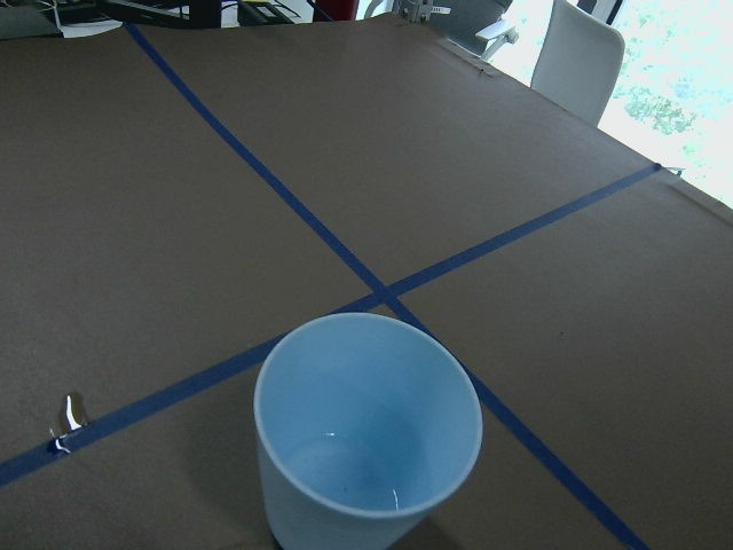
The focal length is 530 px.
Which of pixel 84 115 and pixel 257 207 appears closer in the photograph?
pixel 257 207

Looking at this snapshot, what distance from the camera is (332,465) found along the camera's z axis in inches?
9.48

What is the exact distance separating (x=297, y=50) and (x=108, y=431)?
1.519 feet

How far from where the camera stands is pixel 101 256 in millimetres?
305

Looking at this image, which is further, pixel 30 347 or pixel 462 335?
pixel 462 335

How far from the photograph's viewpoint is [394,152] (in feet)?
1.514

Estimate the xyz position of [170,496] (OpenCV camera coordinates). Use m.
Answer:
(-0.082, 0.093, 0.220)

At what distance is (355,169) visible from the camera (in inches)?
16.93

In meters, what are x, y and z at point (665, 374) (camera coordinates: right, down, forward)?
(0.190, 0.064, 0.336)

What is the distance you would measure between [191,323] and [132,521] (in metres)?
0.104

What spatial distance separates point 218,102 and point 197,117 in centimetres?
3.2

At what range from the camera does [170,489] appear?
0.729 ft

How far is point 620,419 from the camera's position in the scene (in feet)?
0.987

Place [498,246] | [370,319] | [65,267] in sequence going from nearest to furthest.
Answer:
1. [370,319]
2. [65,267]
3. [498,246]

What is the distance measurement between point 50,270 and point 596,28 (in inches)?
52.86

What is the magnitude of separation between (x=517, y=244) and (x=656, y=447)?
0.168m

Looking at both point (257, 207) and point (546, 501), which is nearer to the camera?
point (546, 501)

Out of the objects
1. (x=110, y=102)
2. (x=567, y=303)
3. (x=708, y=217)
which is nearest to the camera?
(x=567, y=303)

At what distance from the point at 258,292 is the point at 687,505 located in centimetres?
25.6

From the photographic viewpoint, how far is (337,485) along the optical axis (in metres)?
0.236

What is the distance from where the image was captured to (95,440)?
230 mm

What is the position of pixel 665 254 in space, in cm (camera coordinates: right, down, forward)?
(24.7, -1.5, 43.6)

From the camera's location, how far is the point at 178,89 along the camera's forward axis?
18.11 inches
